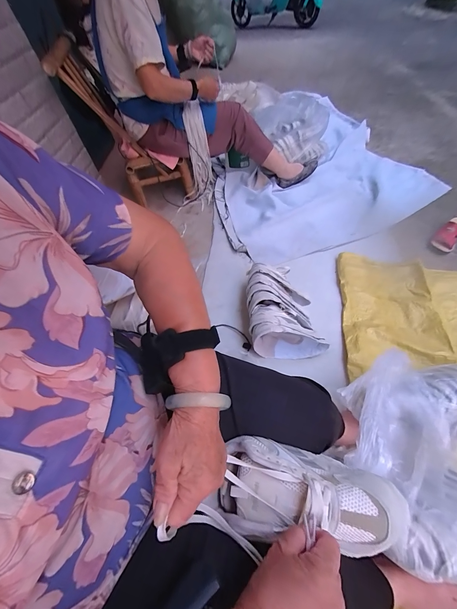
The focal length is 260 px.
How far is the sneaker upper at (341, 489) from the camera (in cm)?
31.5
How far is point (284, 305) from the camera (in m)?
0.79
